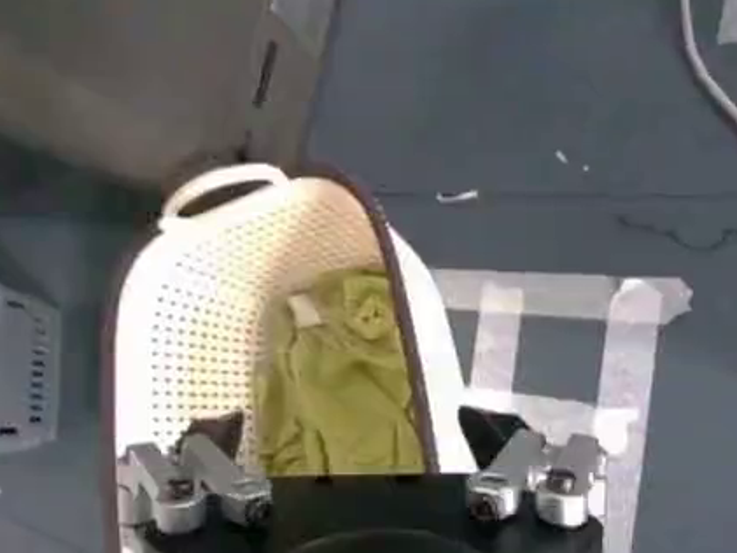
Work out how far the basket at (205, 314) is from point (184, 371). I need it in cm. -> 5.8
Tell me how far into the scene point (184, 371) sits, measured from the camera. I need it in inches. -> 21.1
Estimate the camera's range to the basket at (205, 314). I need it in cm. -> 54.9
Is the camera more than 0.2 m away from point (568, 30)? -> Yes
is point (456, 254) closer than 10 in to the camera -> No
